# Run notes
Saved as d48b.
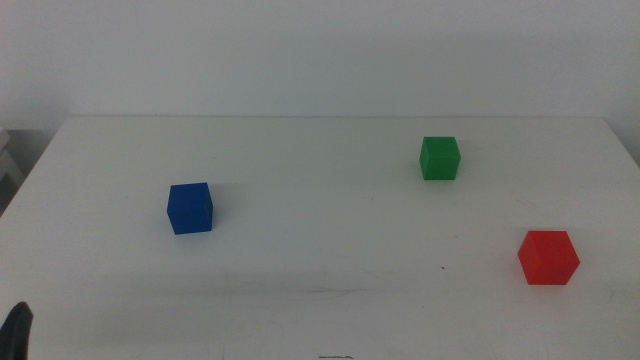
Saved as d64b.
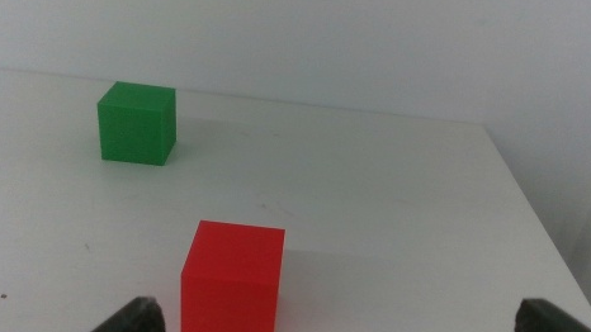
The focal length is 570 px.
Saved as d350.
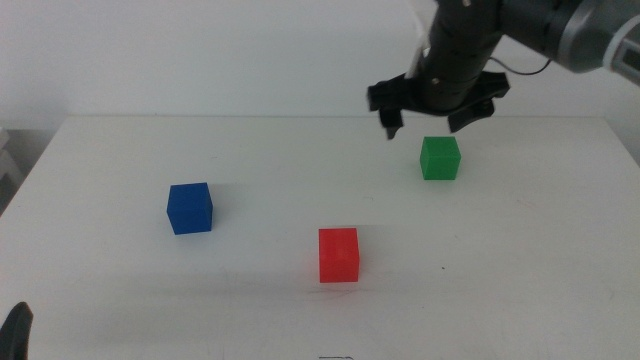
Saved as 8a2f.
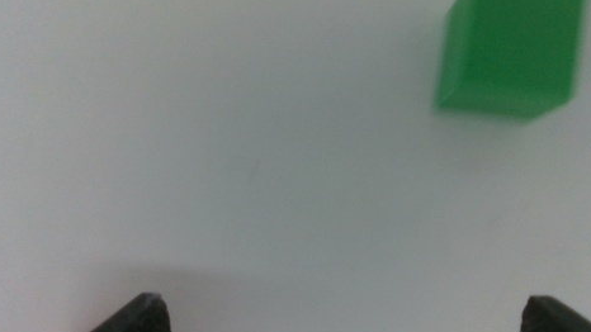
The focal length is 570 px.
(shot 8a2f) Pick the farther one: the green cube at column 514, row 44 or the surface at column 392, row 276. the surface at column 392, row 276
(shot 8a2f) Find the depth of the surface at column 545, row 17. 244 millimeters
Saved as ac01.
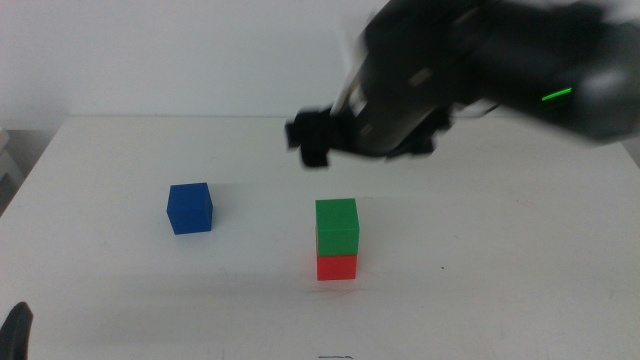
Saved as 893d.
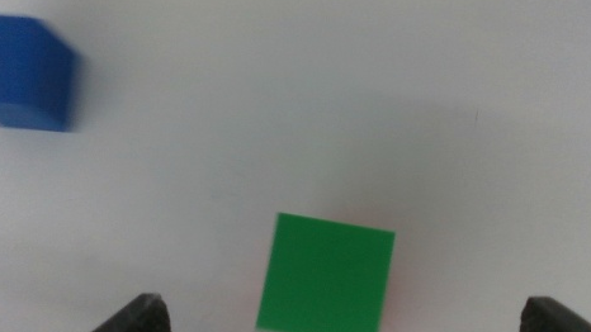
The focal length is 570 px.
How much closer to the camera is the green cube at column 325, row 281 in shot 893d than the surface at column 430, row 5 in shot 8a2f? 75 millimeters
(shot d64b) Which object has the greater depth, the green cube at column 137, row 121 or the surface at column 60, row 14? the surface at column 60, row 14
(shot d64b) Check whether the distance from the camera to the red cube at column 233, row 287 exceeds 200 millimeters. yes
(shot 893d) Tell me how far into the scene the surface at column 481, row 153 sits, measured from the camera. 352 millimeters
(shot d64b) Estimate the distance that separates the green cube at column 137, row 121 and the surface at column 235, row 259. 212 millimeters
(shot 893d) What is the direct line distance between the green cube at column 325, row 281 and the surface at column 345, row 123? 142 millimeters
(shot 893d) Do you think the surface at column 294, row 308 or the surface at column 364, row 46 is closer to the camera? the surface at column 294, row 308
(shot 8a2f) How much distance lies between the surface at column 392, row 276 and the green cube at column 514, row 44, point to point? 130 millimeters
